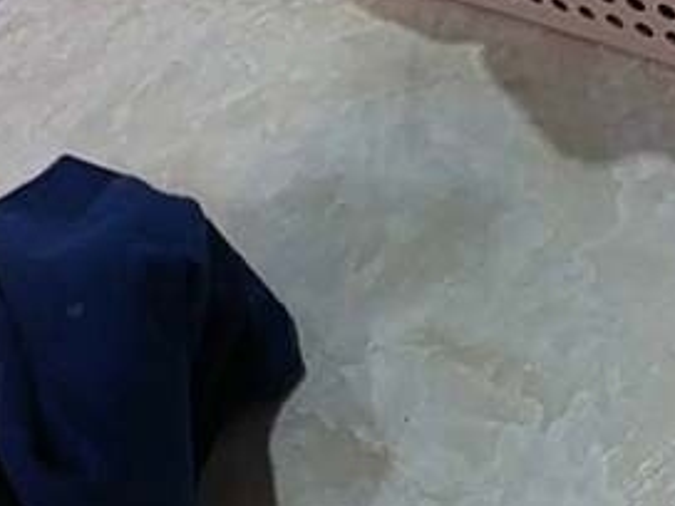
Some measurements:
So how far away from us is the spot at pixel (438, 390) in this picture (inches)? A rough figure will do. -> 12 inches
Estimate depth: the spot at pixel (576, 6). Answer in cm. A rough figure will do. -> 34 centimeters
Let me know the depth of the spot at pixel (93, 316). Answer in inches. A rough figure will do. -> 10 inches
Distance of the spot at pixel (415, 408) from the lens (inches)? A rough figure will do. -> 12 inches
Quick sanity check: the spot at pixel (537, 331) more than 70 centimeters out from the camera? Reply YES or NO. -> NO
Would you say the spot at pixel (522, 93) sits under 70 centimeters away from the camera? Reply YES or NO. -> YES
